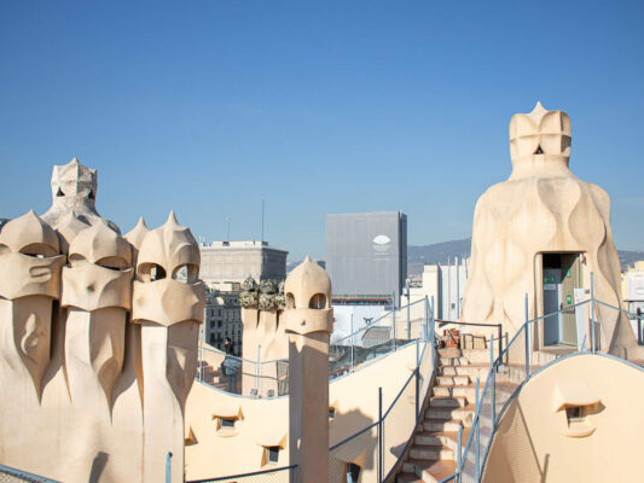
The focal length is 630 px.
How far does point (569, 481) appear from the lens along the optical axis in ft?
34.6

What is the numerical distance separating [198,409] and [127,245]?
8.53 meters

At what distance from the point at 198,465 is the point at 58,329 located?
823 cm

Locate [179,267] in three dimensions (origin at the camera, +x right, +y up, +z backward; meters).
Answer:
(-1.75, -0.32, -7.76)

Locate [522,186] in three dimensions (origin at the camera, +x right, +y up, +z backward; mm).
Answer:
(4632, 1268, -14546)

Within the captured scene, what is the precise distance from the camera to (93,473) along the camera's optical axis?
776 centimetres

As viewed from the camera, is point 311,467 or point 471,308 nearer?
point 311,467

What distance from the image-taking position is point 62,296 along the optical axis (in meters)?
7.82

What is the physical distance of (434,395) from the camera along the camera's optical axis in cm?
1128

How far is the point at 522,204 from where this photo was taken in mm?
14250

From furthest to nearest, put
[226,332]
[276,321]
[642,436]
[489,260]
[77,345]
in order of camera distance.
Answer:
1. [226,332]
2. [276,321]
3. [489,260]
4. [642,436]
5. [77,345]

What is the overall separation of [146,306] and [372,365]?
23.5ft

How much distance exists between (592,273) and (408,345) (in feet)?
14.8

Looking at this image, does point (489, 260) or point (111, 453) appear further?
point (489, 260)

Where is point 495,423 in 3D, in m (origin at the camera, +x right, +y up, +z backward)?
(2.41, -2.52, -8.74)

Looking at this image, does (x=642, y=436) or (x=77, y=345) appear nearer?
(x=77, y=345)

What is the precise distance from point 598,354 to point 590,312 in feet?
2.70

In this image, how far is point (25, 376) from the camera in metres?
7.95

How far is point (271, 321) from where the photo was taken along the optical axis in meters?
22.1

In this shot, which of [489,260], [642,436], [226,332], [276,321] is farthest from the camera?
[226,332]

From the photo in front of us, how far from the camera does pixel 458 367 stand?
12290mm

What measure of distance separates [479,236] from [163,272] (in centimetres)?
919

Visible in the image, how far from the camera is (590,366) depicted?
10578 mm
